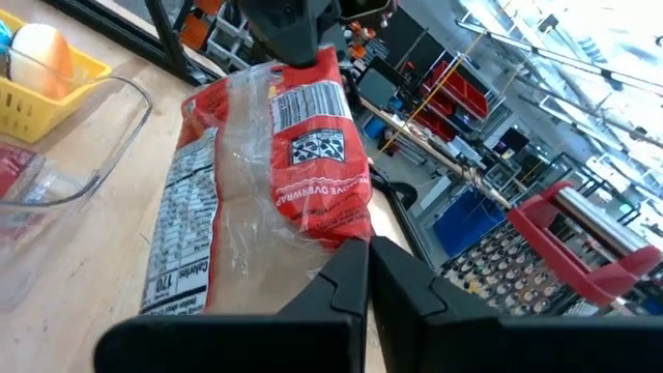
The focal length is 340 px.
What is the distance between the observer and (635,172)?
14.678 feet

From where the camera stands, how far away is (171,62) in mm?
560

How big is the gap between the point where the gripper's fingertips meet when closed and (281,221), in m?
0.033

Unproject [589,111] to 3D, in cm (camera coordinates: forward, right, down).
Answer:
(455.6, 353.6, -105.0)

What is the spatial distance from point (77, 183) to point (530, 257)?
43.1 cm

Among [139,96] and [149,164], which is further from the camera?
[139,96]

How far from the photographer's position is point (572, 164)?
4737mm

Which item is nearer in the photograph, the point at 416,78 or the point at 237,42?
the point at 237,42

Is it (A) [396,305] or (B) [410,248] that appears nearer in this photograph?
(A) [396,305]

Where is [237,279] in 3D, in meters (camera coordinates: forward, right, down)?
(0.119, -0.034, 0.033)

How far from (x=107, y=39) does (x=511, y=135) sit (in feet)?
16.926

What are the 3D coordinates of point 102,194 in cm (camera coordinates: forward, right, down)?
(30.1, -21.0, 0.6)

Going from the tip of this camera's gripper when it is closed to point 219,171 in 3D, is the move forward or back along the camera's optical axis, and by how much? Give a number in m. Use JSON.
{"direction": "forward", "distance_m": 0.037}

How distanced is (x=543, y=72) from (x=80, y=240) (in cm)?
558.7

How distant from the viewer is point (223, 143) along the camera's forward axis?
0.507 feet

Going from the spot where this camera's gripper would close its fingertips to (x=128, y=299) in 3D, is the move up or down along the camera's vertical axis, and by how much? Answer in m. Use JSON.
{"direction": "down", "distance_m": 0.065}

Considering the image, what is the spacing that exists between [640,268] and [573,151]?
18.052 ft

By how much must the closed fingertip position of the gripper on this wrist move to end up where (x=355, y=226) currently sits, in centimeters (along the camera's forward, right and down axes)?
(0.2, -0.3, -0.6)

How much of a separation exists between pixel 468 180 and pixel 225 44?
2050mm

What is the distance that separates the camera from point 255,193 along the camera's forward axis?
0.133 meters

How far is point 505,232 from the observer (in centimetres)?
36.0

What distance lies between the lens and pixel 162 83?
52.7 centimetres

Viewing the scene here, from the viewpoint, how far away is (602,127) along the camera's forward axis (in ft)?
14.914

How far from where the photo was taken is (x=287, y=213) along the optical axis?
0.401 feet

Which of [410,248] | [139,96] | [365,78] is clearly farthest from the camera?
[365,78]

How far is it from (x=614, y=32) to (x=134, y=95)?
16.771ft

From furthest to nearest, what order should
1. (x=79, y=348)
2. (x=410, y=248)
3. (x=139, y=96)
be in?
(x=410, y=248)
(x=139, y=96)
(x=79, y=348)
